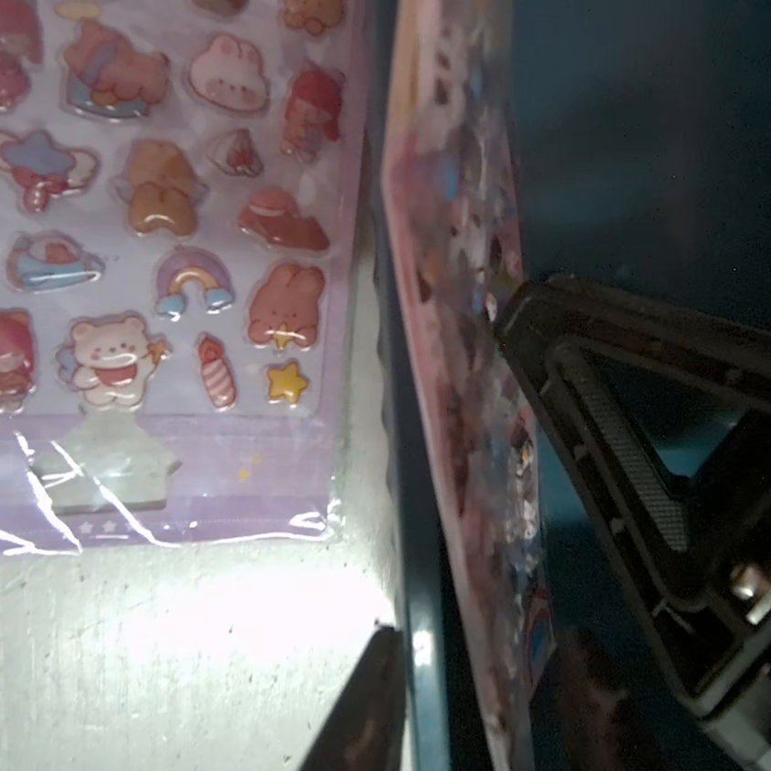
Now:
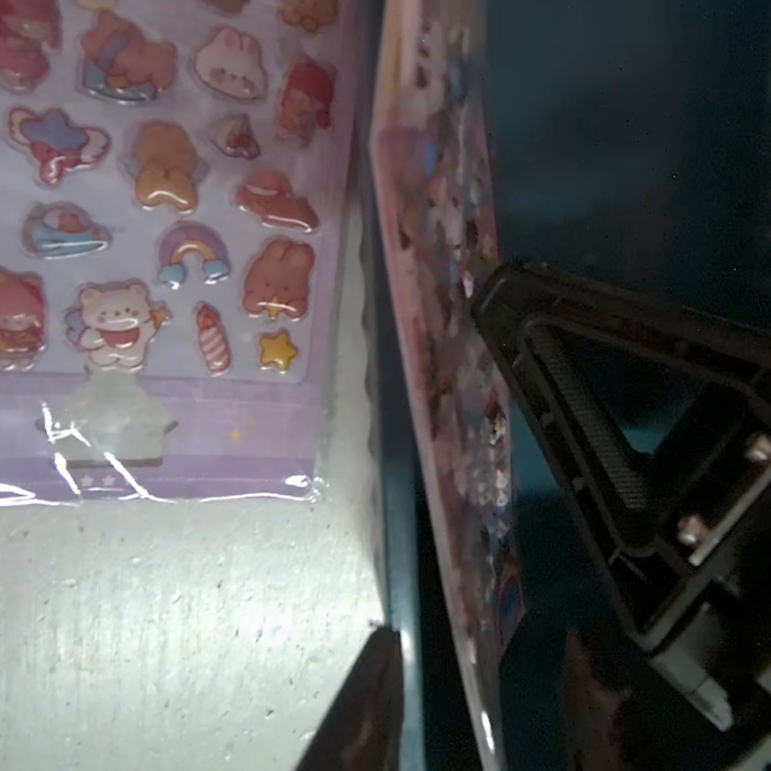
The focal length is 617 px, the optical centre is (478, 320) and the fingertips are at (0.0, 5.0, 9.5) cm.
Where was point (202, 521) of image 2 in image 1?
[210, 565]
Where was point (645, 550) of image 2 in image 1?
[695, 603]
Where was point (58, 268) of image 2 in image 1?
[47, 302]
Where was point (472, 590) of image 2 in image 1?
[499, 636]
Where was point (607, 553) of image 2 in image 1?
[650, 604]
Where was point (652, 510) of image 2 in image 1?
[699, 554]
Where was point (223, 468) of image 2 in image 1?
[231, 509]
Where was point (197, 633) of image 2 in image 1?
[209, 681]
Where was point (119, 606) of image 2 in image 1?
[125, 656]
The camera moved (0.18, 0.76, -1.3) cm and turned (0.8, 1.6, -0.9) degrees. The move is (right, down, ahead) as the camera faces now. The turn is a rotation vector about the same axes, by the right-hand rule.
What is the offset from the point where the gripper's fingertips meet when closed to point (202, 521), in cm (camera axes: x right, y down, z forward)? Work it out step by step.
Same point in image 1: (210, 565)
Lens distortion: small
With the camera's turn undone = (210, 565) rotated by (-0.8, -1.6, 0.9) degrees = (184, 574)
Shift in y = 574 - 521 = 53 px
Pixels from centre = 574 - 320 = 254 px
Depth = (focal length · move down - pixels from centre · move ahead) / shift = (617 · 0.76 - 254 · (-1.3)) / 53 = (468.92 - (-330.2)) / 53 = 799.12 / 53 = 15.1 cm
Right of the camera ≈ -6.8 cm
Down from the camera ≈ 4.6 cm
Offset = (right, down, depth) - fingertips = (-6.8, 4.6, 15.1) - (0.0, 5.0, 9.5) = (-6.8, -0.4, 5.6) cm
Would closing now pinch that exact spot? no
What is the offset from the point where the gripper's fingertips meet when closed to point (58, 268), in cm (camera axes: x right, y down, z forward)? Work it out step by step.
Same point in image 1: (47, 302)
Lens distortion: small
With the camera's turn undone = (47, 302) rotated by (-0.8, -1.6, 0.9) degrees = (21, 303)
Shift in x = 21 - 58 = -37 px
Pixels from centre = 21 - 478 = -457 px
Depth = (focal length · move right - pixels from centre · move ahead) / shift = (617 · 0.18 - (-457) · (-1.3)) / (-37) = (111.06 - 594.1) / (-37) = -483.04 / (-37) = 13.1 cm
Right of the camera = (x - centre x) · depth / focal length = (58 - 478) · 13.1 / 617 = -8.9 cm
Down from the camera = (y - centre y) · depth / focal length = (268 - 320) · 13.1 / 617 = -1.1 cm
Offset = (right, down, depth) - fingertips = (-8.9, -1.1, 13.1) - (0.0, 5.0, 9.5) = (-8.9, -6.1, 3.6) cm
Would closing now pinch that exact spot? no
